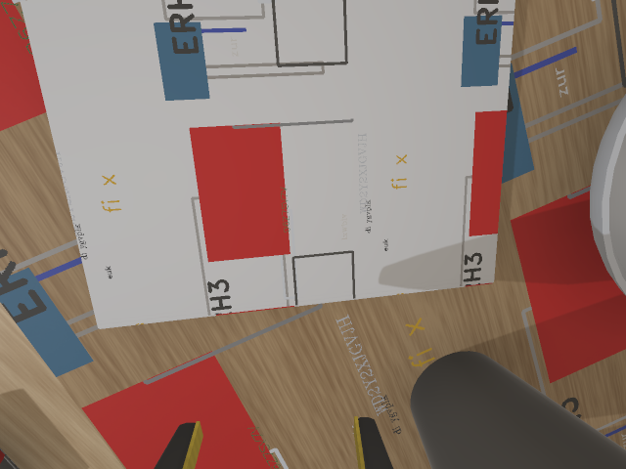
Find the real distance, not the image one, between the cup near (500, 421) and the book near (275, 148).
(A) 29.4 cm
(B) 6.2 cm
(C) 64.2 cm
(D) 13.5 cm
D
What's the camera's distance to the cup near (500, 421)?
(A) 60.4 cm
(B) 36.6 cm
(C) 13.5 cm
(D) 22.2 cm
C
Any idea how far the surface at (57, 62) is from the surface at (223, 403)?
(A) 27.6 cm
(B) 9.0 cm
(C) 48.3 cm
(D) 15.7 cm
D
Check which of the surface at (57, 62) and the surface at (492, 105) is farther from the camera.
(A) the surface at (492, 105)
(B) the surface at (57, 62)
A
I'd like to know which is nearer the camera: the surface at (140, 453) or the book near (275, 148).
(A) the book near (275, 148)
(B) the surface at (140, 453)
A
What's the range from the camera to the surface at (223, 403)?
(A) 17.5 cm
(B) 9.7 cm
A
